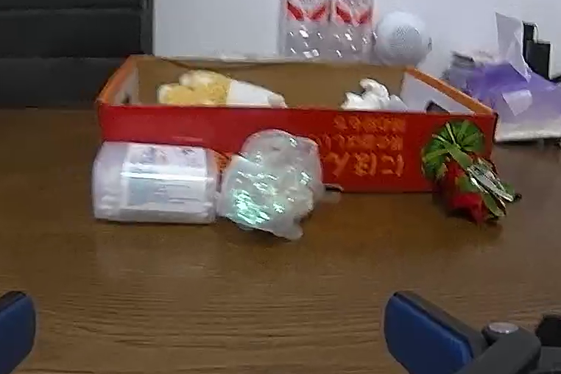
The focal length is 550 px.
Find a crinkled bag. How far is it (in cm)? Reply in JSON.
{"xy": [272, 183], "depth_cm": 34.7}
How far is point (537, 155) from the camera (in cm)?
55.0
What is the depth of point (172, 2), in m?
0.769
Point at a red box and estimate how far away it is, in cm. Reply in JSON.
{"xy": [362, 154], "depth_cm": 42.9}
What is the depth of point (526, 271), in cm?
32.3
